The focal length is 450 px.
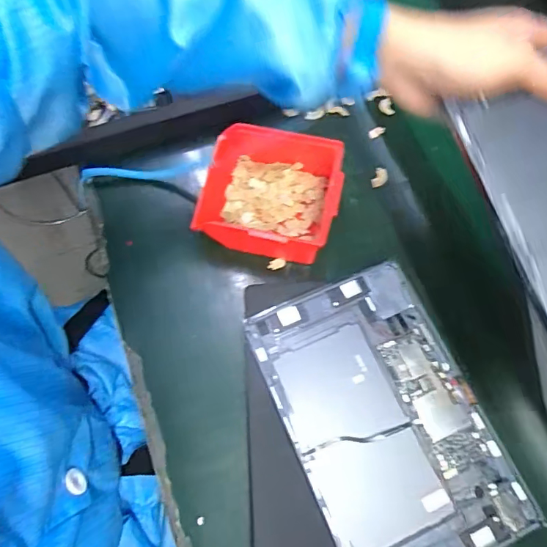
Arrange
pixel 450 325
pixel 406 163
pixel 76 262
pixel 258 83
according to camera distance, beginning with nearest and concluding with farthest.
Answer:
pixel 258 83 → pixel 450 325 → pixel 406 163 → pixel 76 262

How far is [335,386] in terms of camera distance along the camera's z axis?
0.423 m

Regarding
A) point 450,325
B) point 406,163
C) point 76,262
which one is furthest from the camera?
point 76,262

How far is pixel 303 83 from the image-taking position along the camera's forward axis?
0.305 meters

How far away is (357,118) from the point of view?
0.548 m

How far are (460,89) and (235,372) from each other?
0.311 m

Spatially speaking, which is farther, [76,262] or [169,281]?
[76,262]

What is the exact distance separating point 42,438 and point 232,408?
183 millimetres

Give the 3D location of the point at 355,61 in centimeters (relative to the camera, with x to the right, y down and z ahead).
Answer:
(5.5, -14.4, 30.3)

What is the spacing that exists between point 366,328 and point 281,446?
0.136m

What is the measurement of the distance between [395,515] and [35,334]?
0.342 metres

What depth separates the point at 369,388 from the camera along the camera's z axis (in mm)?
422

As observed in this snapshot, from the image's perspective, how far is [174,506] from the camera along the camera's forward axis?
0.403 m

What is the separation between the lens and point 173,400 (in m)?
0.436

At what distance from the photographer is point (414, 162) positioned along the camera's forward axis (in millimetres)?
526

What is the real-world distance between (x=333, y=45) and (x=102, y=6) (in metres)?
0.155

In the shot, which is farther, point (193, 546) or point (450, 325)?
point (450, 325)

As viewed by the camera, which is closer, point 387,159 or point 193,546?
point 193,546

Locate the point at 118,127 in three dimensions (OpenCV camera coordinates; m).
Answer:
(-0.176, -0.165, 0.505)

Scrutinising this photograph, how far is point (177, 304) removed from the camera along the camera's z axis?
0.475 meters

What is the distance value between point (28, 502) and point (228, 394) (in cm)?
20.0

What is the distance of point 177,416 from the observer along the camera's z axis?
1.413 feet

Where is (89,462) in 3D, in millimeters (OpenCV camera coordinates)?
(-153, 157, 377)
